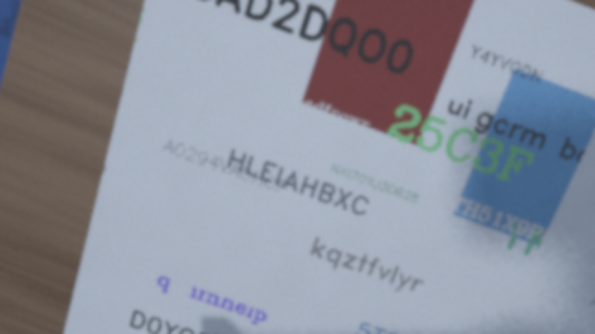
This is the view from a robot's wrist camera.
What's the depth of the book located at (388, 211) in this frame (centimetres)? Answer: Roughly 12.0 centimetres from the viewpoint.
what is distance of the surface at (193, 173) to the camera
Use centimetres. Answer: It's 13.0 centimetres away.
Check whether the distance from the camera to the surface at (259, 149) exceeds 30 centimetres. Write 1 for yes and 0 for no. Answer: 0
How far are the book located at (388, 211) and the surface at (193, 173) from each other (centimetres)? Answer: Straight line: 5.6 centimetres.
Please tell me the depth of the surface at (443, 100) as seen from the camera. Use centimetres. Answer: 11.1 centimetres, roughly.
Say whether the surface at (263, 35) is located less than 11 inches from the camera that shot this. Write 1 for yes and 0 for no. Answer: 1
